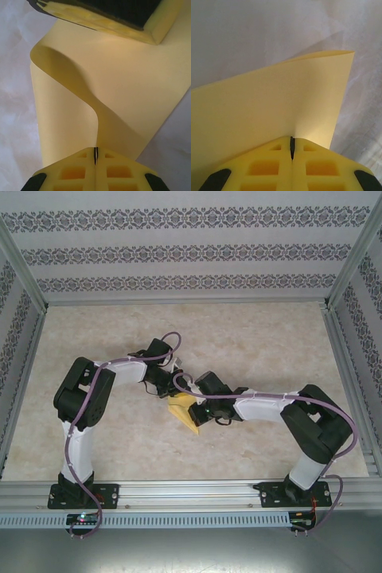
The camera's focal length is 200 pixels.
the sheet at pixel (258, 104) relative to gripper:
1 cm to the left, then 3 cm up, then 1 cm back
